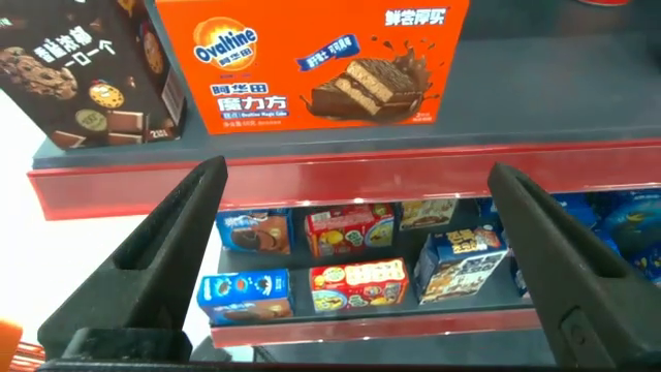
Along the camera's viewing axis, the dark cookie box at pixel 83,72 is 205 mm out.
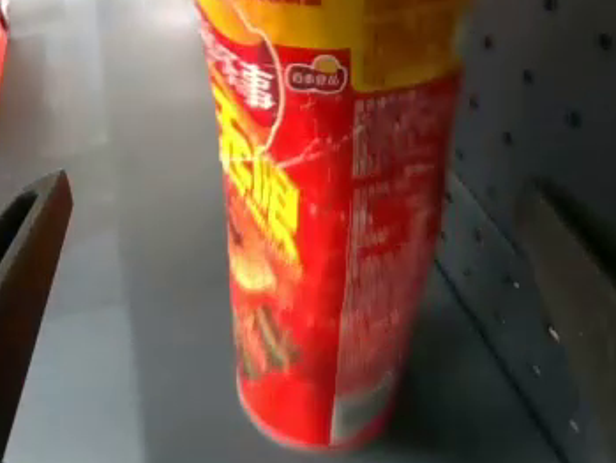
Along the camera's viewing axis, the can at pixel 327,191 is 134 mm out.
